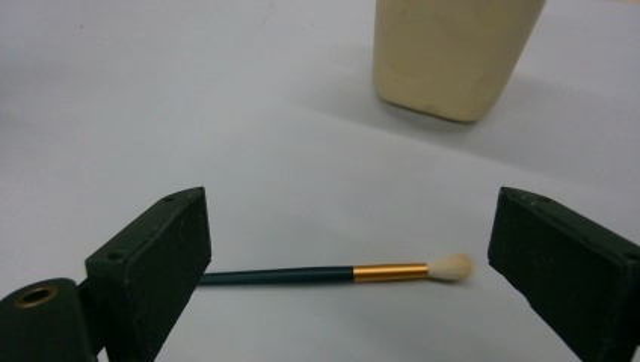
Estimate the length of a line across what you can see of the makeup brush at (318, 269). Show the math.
Real size ≈ 11.7 cm
Endpoints: (226, 271), (471, 267)
Size in the image = sqrt((471 - 226)^2 + (271 - 267)^2) = 245 px
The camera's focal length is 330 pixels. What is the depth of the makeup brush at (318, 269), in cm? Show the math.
Distance = focal length * real size / size in the image = 330 * 11.7 / 245 = 15.8 cm
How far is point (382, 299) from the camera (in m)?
0.152
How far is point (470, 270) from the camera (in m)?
0.153
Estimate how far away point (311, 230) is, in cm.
17.6
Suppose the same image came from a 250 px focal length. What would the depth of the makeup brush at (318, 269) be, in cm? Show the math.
Distance = focal length * real size / size in the image = 250 * 11.7 / 245 = 11.9 cm
